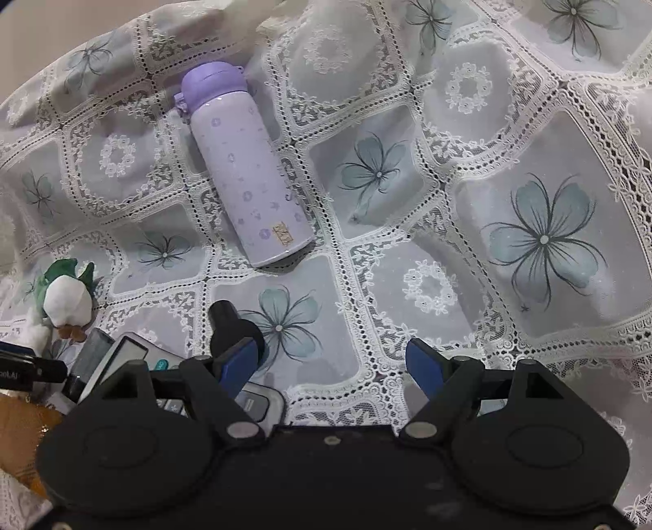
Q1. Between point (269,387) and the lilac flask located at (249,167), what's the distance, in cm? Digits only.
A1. 16.1

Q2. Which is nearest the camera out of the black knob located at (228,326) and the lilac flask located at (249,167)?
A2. black knob

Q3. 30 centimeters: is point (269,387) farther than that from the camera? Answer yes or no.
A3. No

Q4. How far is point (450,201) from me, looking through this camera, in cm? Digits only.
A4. 19.4

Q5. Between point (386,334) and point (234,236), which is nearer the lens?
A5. point (386,334)

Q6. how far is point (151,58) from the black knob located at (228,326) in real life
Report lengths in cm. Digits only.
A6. 24.9

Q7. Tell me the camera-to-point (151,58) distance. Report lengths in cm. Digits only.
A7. 19.2

